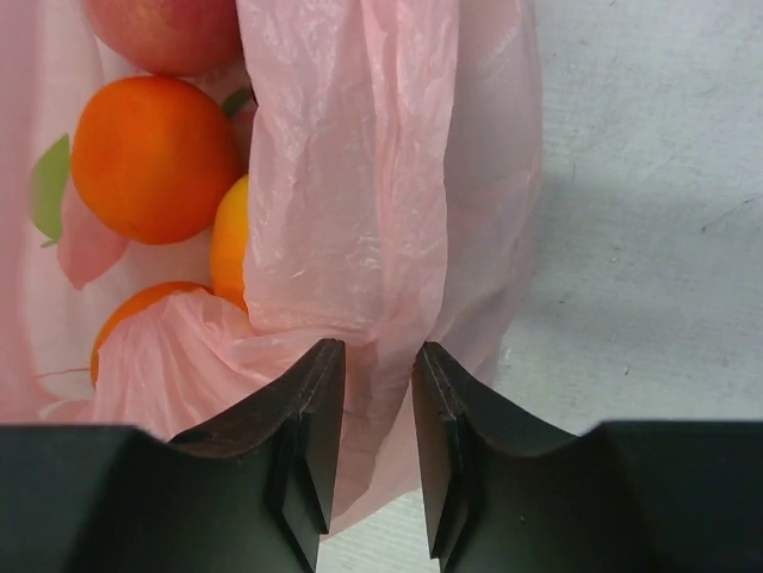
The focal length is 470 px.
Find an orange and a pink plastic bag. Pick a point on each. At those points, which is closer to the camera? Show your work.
Orange: pixel (155, 154), depth ≈ 18.8 cm
Pink plastic bag: pixel (377, 256), depth ≈ 14.0 cm
Comparison: 14.0 < 18.8
Closer to the camera: pink plastic bag
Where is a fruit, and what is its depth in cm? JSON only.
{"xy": [168, 36], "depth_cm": 18.0}
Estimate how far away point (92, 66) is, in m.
0.246
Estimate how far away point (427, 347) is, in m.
0.130
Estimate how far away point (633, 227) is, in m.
0.200
